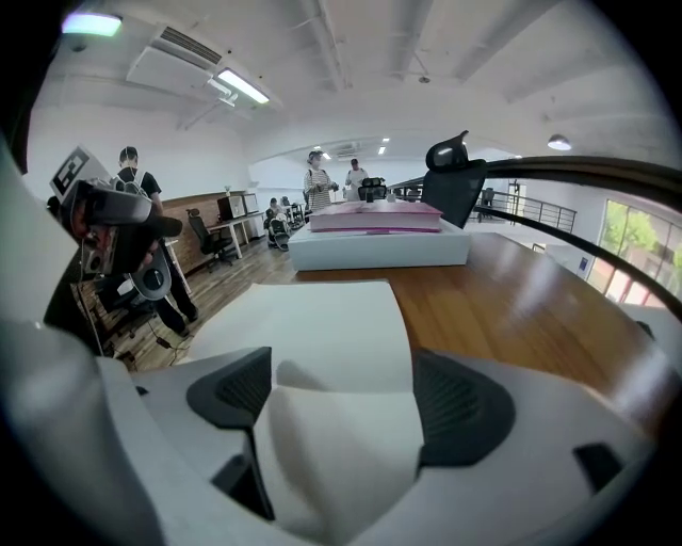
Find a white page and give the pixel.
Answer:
(331, 426)

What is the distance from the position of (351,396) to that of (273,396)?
0.05 m

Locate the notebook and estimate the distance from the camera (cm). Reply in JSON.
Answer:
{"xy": [320, 320], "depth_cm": 15.9}

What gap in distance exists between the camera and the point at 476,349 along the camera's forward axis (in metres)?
0.11

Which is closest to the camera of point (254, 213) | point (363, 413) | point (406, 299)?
point (363, 413)

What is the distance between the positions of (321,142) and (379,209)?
3.95 m

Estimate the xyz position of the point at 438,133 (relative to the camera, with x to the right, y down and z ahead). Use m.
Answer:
(2.182, -3.027, 2.597)

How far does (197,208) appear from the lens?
2383 millimetres

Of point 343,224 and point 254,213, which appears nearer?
point 343,224

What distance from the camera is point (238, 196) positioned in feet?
9.37

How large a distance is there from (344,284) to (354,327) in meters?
0.08

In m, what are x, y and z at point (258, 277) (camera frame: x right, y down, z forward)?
(-1.119, 0.112, 2.043)

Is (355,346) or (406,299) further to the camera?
(406,299)

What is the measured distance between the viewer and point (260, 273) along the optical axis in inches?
84.68

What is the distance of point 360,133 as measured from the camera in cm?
287.2

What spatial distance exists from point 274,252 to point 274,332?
3.16 meters

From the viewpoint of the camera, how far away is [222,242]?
246.6 centimetres

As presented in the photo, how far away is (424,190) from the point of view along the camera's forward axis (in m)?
0.87

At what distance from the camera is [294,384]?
9.8cm
